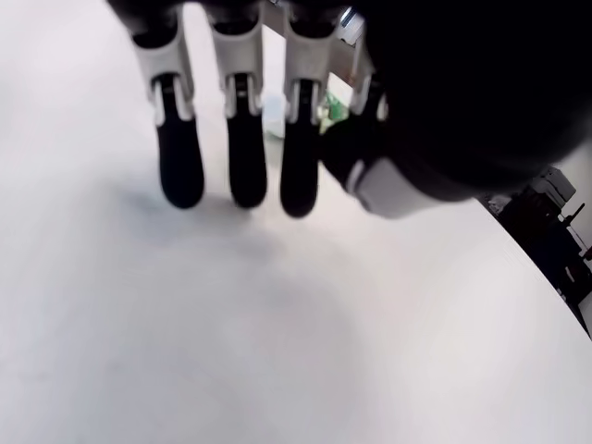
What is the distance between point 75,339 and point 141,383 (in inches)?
0.62

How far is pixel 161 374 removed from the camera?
69 mm

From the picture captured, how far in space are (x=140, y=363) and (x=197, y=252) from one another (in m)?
0.04

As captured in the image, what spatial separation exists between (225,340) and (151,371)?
0.02 metres

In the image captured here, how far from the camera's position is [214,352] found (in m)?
0.08

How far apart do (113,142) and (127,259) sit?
46 mm

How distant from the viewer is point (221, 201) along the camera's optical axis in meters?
0.12

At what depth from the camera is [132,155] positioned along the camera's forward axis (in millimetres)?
111

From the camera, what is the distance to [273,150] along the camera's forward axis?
172 mm

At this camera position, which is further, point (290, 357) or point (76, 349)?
point (290, 357)

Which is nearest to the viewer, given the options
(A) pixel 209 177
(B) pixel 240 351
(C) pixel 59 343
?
(C) pixel 59 343

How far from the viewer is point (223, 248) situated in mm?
106

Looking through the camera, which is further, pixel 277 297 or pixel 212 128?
pixel 212 128

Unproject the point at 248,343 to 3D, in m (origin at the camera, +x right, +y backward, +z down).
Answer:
(-0.011, -0.087, 0.028)

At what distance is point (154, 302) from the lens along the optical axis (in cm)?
8.0

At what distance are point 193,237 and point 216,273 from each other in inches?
0.49

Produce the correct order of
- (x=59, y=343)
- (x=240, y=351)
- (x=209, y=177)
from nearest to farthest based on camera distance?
1. (x=59, y=343)
2. (x=240, y=351)
3. (x=209, y=177)

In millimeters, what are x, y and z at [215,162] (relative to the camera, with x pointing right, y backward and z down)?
(-28, -136, -22)

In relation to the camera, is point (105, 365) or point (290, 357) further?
point (290, 357)

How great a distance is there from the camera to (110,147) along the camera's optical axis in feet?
0.35

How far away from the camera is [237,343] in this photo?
0.09 metres

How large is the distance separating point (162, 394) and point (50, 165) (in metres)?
0.07

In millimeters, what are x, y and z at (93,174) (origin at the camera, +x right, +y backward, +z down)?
(-56, -96, -14)
